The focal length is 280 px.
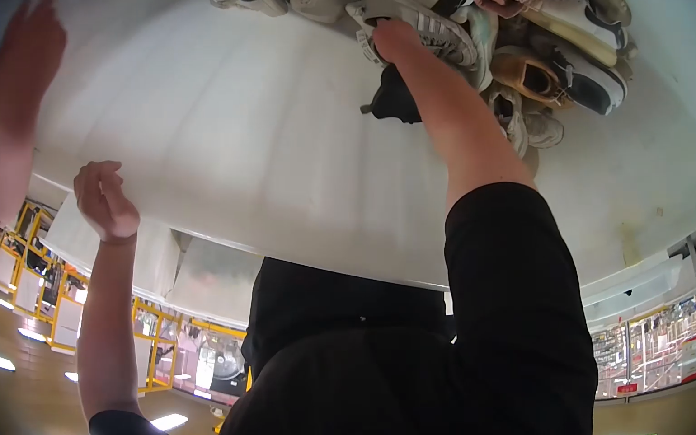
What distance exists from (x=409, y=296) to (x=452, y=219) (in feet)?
0.729

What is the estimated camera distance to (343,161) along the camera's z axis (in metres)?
0.452

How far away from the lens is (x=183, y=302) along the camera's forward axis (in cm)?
209.9

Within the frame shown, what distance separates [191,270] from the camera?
6.981 ft

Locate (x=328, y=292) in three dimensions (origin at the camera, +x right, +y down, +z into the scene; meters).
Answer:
(-0.032, 0.122, 0.440)

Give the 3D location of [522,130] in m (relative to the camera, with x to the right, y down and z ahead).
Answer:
(0.484, -0.239, 0.629)

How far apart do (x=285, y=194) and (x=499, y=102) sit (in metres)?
0.612

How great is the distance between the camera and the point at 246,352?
0.518 meters

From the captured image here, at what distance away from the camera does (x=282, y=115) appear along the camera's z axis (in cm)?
42.5

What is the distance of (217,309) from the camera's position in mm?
2166

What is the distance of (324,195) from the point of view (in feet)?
1.351

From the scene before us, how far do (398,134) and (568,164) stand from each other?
0.538 m

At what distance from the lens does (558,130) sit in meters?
0.625

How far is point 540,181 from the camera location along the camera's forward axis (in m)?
0.673

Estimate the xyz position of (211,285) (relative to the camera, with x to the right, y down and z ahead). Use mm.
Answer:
(-1181, 594, 2138)
